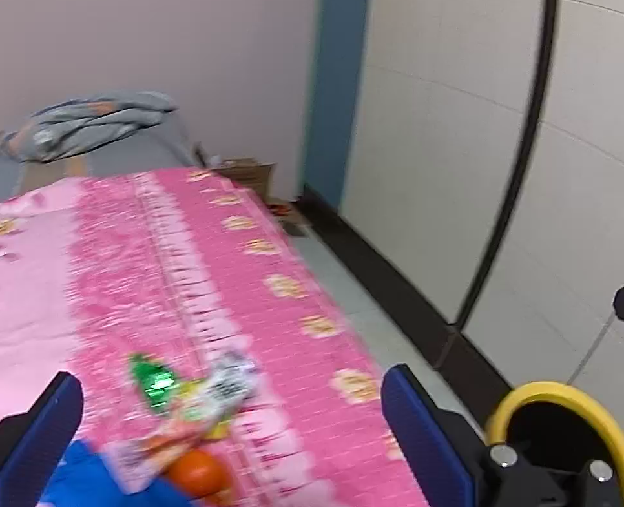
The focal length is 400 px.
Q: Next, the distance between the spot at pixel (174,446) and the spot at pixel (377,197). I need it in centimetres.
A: 128.0 centimetres.
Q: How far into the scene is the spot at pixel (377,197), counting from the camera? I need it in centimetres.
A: 143.1 centimetres.
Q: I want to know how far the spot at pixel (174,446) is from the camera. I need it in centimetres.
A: 24.3 centimetres.
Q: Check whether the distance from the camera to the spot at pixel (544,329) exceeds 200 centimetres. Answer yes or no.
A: No.
